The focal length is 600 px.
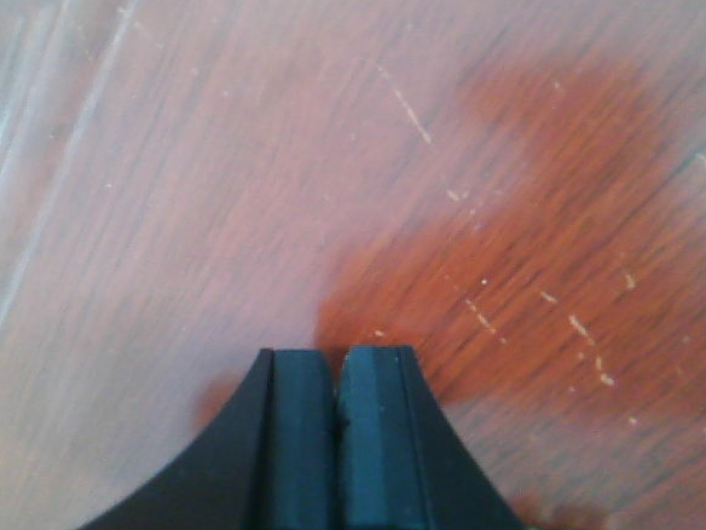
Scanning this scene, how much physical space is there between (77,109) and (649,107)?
0.368 ft

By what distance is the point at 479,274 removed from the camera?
0.366 feet

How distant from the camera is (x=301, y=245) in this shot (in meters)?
0.120

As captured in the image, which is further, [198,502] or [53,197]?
[53,197]

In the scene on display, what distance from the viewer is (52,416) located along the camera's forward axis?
15.8cm

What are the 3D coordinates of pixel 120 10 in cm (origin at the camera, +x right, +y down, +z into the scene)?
(-4.8, -5.2, 12.0)

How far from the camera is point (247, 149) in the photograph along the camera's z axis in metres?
0.119

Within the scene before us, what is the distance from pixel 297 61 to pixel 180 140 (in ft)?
0.104

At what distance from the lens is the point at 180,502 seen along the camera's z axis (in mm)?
69

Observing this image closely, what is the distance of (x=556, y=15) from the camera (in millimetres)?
95

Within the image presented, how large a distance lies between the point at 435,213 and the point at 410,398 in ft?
0.111

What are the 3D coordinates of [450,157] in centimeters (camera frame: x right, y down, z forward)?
(1.7, -1.9, 10.6)

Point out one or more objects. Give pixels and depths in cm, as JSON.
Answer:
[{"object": "door", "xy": [507, 191], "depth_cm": 10.5}]

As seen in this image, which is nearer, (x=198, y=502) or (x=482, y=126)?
(x=198, y=502)

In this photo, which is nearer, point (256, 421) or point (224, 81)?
point (256, 421)

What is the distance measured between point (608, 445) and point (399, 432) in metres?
0.045

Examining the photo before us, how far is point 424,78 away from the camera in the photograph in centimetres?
10.4

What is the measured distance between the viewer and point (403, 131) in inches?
4.24
